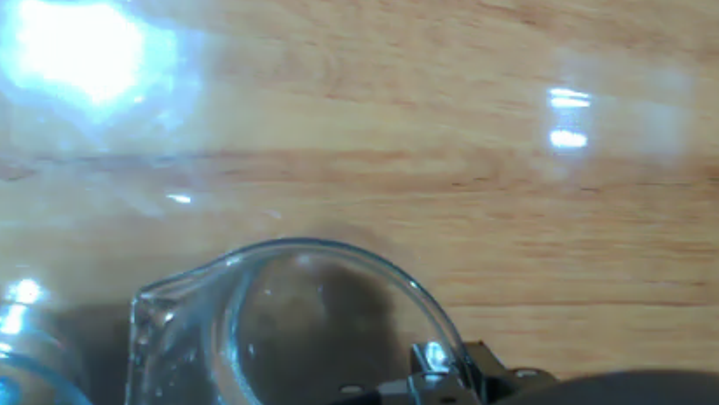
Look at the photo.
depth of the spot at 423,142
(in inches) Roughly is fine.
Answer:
16
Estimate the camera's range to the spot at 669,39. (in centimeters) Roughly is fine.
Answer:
44
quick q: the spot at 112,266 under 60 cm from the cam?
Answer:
Yes
